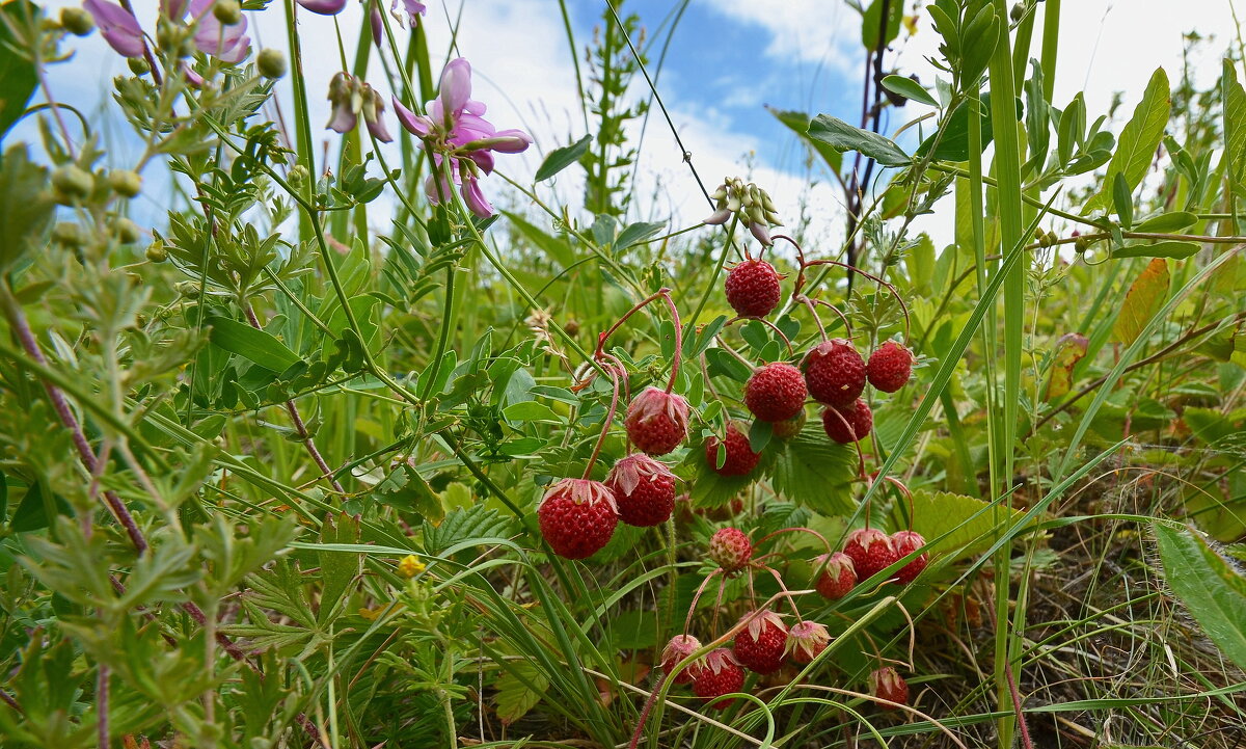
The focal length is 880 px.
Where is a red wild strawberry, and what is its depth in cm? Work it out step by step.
Location: (577, 517)
Edges: (559, 555), (597, 481)
Size in pixels = √((597 − 559)² + (555 − 481)²) = 83 px
Physical size ≈ 1.4 cm
Distance = focal length × physical size ÷ size in pixels = 880 × 1.4 ÷ 83 = 14.8 cm
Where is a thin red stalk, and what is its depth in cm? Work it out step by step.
Location: (605, 423)
Edges: (587, 479), (617, 373)
Size in pixels = √((617 − 587)² + (479 − 373)²) = 110 px
Physical size ≈ 1.9 cm
Distance = focal length × physical size ÷ size in pixels = 880 × 1.9 ÷ 110 = 15.2 cm
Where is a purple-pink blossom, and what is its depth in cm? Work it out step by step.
Location: (460, 138)
Edges: (441, 71), (481, 216)
Size in pixels = √((481 − 441)² + (216 − 71)²) = 150 px
Physical size ≈ 2.5 cm
Distance = focal length × physical size ÷ size in pixels = 880 × 2.5 ÷ 150 = 14.7 cm
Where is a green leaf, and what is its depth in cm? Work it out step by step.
Location: (1136, 141)
Edges: (1089, 212), (1166, 75)
Size in pixels = √((1166 − 1089)² + (212 − 75)²) = 157 px
Physical size ≈ 3.6 cm
Distance = focal length × physical size ÷ size in pixels = 880 × 3.6 ÷ 157 = 20.2 cm
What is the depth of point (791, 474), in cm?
20.2
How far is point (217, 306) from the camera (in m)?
0.16
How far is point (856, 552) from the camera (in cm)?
18.8
